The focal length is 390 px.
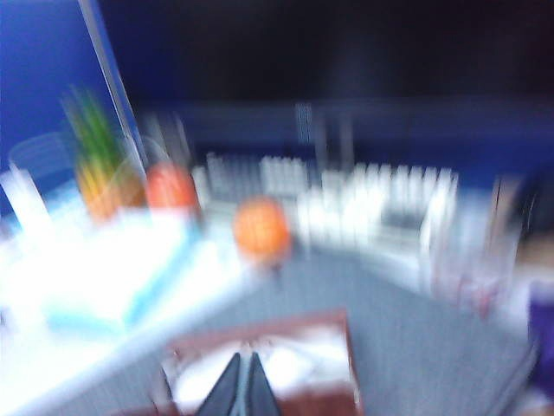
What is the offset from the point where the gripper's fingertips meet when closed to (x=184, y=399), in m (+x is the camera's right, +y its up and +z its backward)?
(-0.068, -0.115, -0.216)

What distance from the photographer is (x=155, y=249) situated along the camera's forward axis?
1.652ft

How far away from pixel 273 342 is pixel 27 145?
2.080 feet

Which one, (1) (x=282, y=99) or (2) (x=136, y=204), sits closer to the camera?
(1) (x=282, y=99)

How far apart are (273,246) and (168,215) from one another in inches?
6.89

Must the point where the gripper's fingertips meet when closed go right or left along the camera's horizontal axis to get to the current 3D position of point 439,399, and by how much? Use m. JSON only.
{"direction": "right", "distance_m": 0.121}

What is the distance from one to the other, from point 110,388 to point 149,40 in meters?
0.45

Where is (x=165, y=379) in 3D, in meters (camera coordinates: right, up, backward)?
(-0.095, -0.140, -0.322)

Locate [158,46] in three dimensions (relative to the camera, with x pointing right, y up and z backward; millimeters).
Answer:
(-174, 227, -561)

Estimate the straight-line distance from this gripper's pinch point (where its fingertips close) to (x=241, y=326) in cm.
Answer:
29.9

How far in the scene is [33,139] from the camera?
72.0 cm

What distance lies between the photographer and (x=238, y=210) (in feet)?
1.72

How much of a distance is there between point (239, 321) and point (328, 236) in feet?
0.52

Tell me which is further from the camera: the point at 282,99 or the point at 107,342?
the point at 282,99

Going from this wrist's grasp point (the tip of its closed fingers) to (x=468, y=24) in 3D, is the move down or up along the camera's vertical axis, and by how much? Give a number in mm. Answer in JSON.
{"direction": "up", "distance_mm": 216}

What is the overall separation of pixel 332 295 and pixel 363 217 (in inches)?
5.94

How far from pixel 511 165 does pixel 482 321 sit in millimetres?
302

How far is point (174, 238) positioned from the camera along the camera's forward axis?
54.0cm

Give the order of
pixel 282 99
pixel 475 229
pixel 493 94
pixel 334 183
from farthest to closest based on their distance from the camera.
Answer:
pixel 334 183 > pixel 282 99 > pixel 475 229 > pixel 493 94

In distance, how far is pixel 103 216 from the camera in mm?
671

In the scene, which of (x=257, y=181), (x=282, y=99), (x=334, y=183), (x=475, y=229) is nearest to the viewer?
(x=475, y=229)

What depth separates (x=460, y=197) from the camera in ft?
1.77

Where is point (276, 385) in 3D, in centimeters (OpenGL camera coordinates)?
(-0.4, -13.1, -29.0)

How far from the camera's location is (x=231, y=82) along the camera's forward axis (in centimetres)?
54.0

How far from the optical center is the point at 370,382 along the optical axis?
298mm

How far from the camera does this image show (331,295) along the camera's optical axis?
390 millimetres
